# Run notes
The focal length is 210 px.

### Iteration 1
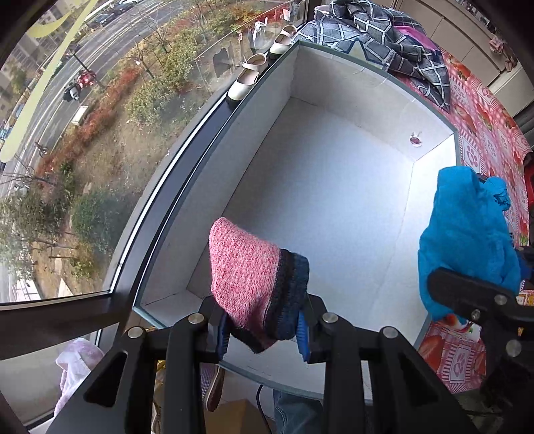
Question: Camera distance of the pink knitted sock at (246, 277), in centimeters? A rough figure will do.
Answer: 9


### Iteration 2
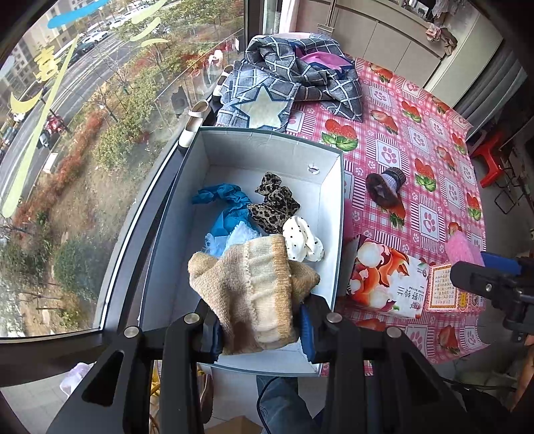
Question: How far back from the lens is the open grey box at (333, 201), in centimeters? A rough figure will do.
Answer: 26

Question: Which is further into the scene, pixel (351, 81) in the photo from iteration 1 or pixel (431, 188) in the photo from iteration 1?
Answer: pixel (431, 188) in the photo from iteration 1

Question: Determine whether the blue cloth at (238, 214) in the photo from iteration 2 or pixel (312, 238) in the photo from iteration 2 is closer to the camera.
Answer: pixel (312, 238) in the photo from iteration 2

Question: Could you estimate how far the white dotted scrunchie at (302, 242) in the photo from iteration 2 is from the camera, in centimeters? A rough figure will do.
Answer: 23

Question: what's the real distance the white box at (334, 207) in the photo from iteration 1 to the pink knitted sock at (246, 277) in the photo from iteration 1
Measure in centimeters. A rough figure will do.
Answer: 16

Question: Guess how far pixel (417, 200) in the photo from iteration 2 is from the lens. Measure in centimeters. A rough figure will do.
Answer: 35

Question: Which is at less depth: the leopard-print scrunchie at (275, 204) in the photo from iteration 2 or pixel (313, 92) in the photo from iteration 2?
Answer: leopard-print scrunchie at (275, 204) in the photo from iteration 2

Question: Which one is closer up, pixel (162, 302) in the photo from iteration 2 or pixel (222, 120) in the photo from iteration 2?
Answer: pixel (162, 302) in the photo from iteration 2

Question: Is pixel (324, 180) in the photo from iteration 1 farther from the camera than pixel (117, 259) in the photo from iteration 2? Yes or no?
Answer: no

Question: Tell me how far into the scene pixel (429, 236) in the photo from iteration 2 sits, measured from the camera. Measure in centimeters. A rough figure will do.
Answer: 33

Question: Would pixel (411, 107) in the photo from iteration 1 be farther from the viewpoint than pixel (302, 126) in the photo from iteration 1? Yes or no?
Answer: no

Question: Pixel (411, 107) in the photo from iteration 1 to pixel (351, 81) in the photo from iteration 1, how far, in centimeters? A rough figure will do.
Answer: 7

